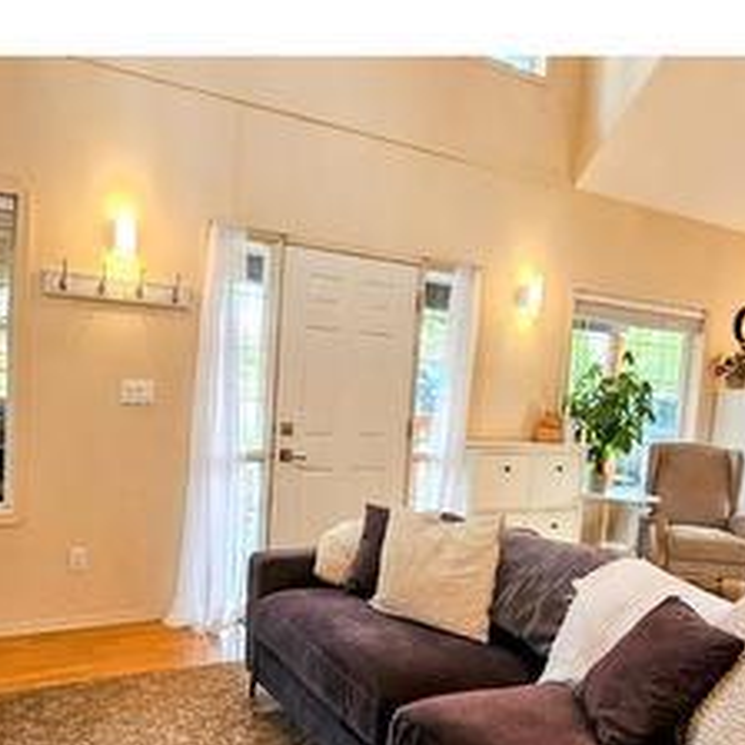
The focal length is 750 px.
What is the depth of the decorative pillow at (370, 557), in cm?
282.8
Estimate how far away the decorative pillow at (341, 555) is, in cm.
289.7
